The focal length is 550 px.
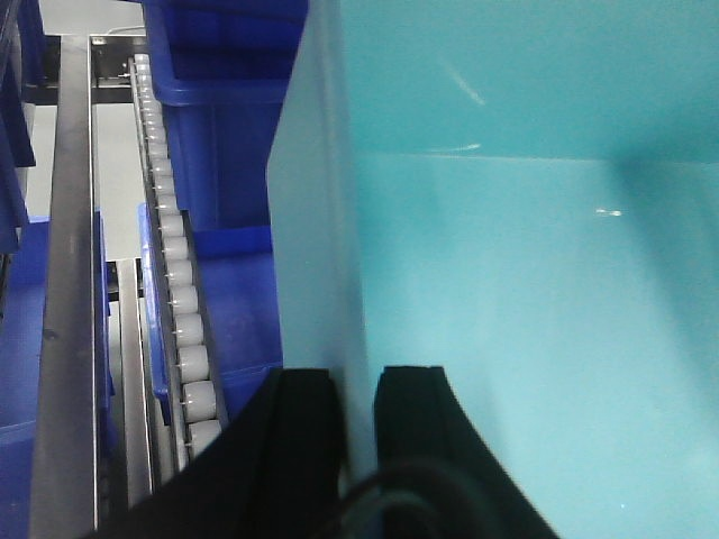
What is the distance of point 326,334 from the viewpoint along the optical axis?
13.3cm

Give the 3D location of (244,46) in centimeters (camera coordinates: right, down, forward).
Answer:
(-13.0, -25.3, 71.0)

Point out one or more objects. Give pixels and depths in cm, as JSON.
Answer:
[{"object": "held bin", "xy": [494, 292], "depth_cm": 22.6}]

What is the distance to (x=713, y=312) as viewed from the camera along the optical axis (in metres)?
0.249

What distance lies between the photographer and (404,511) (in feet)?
0.265

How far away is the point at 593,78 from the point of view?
0.237 meters

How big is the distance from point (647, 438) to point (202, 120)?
390mm

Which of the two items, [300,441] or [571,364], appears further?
[571,364]

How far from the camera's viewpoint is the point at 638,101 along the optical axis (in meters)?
0.249

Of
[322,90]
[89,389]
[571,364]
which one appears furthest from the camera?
[89,389]

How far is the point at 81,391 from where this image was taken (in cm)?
38.7

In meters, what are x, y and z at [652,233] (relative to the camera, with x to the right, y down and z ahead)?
(0.140, -0.005, 0.257)

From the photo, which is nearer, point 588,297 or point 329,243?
point 329,243

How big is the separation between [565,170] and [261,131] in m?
0.306

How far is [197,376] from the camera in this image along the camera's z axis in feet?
1.521

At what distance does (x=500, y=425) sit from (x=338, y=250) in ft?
0.422

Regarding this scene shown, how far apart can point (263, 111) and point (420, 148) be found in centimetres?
26.9

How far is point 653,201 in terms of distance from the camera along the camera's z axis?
26.5cm
